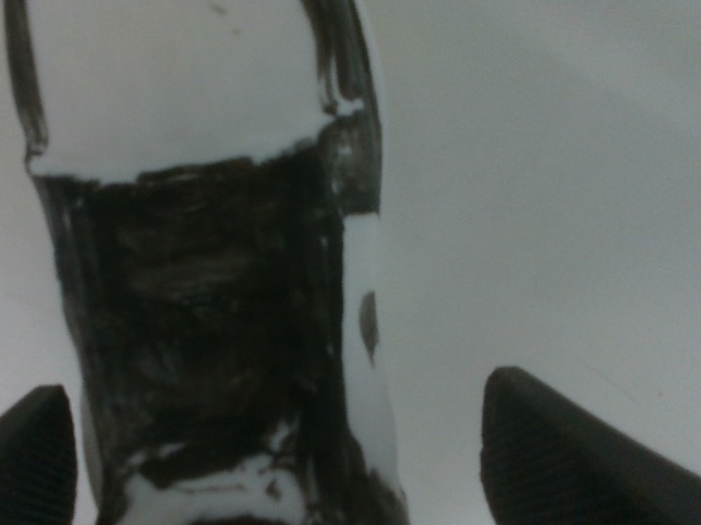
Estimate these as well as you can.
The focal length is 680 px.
The horizontal and vertical correction to target the shoe is 9 mm left and 41 mm up.
